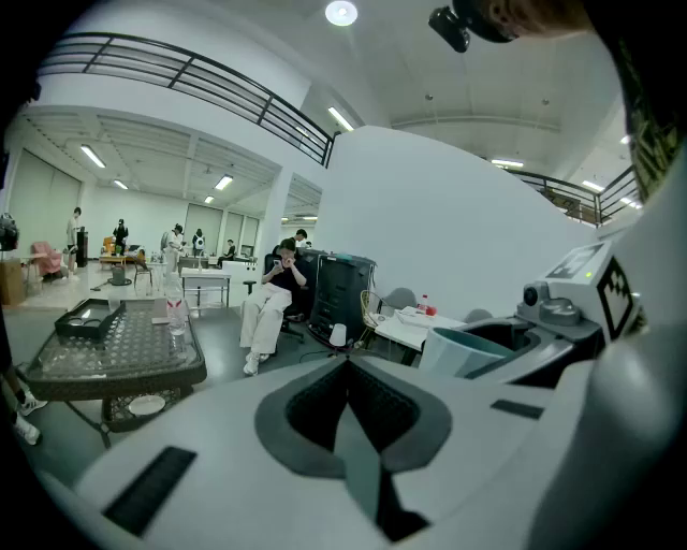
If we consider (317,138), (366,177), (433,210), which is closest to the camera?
(433,210)

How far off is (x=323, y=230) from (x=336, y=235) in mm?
352

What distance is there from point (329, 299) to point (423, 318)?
1.164m

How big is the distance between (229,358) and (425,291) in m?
2.232

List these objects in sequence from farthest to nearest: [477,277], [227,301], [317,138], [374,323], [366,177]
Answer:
[317,138] → [366,177] → [227,301] → [477,277] → [374,323]

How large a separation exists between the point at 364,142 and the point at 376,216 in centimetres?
163.8

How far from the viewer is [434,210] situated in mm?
1857

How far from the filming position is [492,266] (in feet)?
4.762

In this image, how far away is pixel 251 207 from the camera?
5141mm

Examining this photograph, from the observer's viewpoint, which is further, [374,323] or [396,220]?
[396,220]

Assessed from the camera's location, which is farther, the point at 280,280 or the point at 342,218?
the point at 342,218

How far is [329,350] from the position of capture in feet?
5.459

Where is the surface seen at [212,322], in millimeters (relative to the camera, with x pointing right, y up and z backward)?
(-1651, -591, -1655)

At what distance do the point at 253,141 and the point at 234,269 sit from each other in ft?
12.383

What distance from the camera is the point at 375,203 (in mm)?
2367

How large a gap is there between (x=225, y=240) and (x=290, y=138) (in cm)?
450.9

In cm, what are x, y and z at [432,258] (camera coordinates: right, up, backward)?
(108.9, 21.4, -186.9)

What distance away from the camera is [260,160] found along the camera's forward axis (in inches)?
84.15

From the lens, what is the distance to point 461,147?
3.321 m

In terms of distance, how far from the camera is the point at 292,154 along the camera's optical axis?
2.367m

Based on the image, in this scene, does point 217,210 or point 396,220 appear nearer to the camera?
point 396,220

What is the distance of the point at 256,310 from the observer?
1.265m

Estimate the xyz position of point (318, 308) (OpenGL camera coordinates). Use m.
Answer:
(-0.312, -0.399, -1.902)
